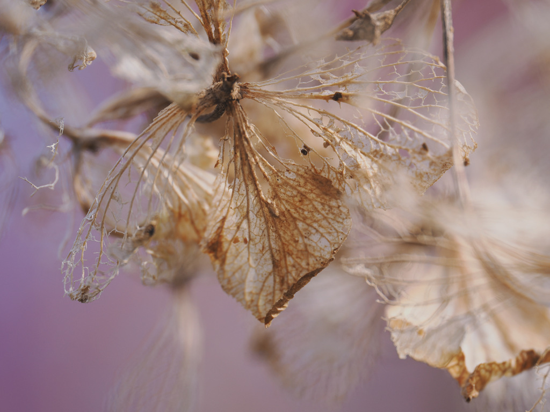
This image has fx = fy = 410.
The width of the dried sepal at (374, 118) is 0.4 inches.
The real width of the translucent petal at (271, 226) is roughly 0.4 inches.
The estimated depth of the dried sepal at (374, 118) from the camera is 1.1 inches.
